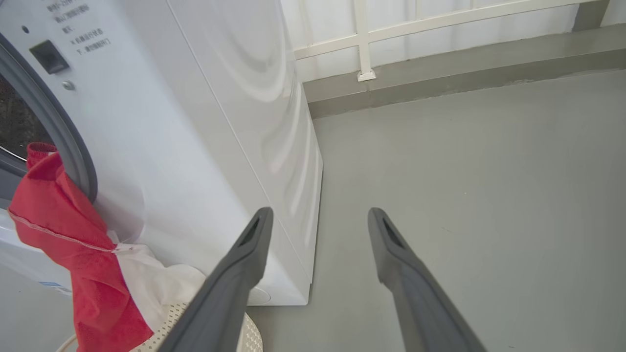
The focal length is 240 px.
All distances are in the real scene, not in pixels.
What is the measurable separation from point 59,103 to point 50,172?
4.37 inches

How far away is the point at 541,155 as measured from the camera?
21.57 inches

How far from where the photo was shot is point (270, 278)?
1.166 feet

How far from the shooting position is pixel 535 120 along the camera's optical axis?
638 millimetres

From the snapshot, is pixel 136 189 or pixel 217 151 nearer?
pixel 217 151

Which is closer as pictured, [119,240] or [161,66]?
[161,66]

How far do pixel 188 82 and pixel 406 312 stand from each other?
8.24 inches

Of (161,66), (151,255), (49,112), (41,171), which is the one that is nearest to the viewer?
(161,66)

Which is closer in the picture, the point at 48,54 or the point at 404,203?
the point at 48,54

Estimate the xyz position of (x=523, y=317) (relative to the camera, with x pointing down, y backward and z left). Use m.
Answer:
(0.210, -0.342, -0.315)

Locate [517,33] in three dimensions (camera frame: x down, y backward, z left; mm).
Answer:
(-558, -894, -806)

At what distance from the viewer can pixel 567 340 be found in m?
0.307

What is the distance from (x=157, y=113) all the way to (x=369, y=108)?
0.829m

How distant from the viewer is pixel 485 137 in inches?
25.24

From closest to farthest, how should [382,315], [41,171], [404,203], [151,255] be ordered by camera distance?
[41,171] < [151,255] < [382,315] < [404,203]

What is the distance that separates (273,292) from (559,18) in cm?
134.9

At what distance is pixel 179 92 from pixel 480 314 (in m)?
0.488

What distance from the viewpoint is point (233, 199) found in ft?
0.797

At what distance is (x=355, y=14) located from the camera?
808 mm

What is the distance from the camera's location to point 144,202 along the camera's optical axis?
0.263 metres

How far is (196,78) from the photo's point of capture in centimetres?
20.1

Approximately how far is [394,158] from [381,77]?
421mm

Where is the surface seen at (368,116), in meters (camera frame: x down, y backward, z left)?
(-0.221, -0.881, -0.211)
